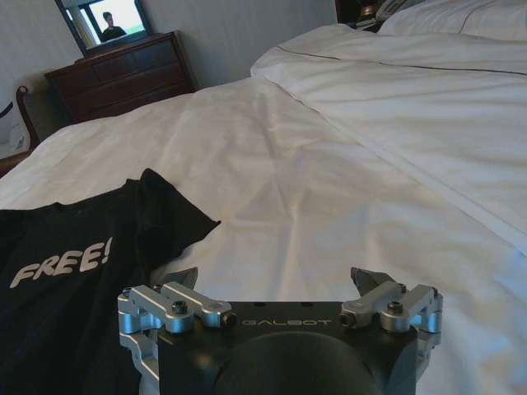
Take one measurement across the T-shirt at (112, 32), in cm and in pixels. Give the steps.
Actual size ≈ 20.4 cm
Edges: (102, 36), (123, 29)
Size in the image = √((123 − 102)² + (36 − 29)²) = 22 px
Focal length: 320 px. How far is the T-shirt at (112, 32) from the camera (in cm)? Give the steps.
Depth = focal length × actual size / size in the image = 320 × 20.4 / 22 = 296.7 cm
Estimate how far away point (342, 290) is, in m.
0.327
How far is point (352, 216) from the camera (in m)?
0.411
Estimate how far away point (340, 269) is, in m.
0.348
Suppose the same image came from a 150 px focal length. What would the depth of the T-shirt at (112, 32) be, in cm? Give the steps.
Depth = focal length × actual size / size in the image = 150 × 20.4 / 22 = 139.1 cm
